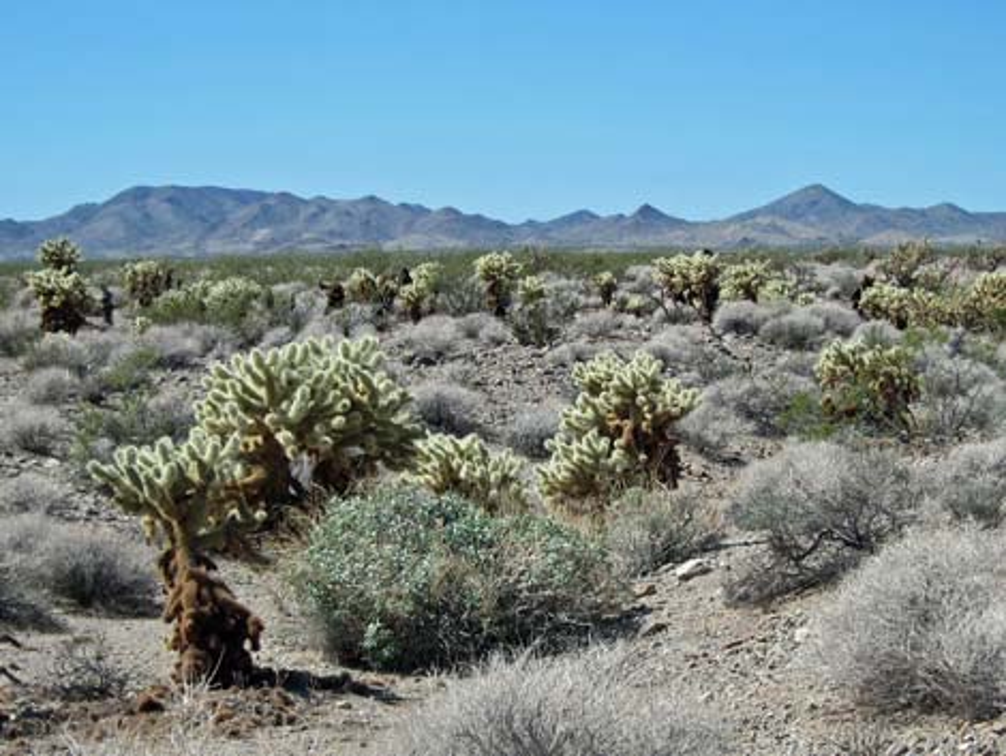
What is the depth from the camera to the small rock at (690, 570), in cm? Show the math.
Opposite edges: (674, 576), (710, 562)
Physical size across the line of sight ≈ 24.2 cm
Apparent size = √((710 − 674)² + (576 − 562)²) = 39 px
Focal length ≈ 1310 px
Depth = focal length × physical size / apparent size = 1310 × 24.2 / 39 = 812.9 cm
